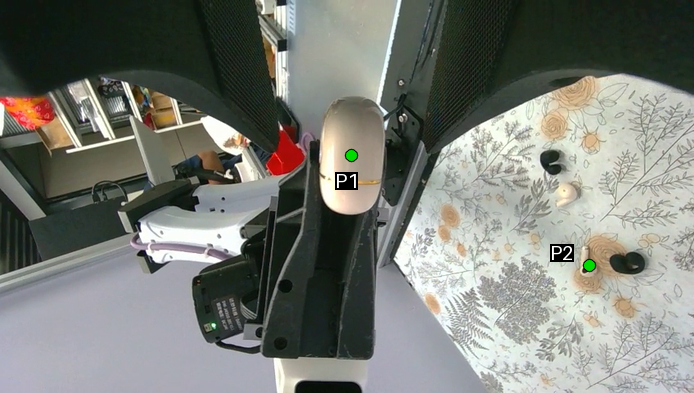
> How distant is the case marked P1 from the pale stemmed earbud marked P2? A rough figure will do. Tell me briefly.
Best guess: 0.35 metres.
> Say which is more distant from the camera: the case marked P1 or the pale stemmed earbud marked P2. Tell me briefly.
Farther: the pale stemmed earbud
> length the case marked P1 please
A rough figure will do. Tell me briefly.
0.05 metres, roughly.
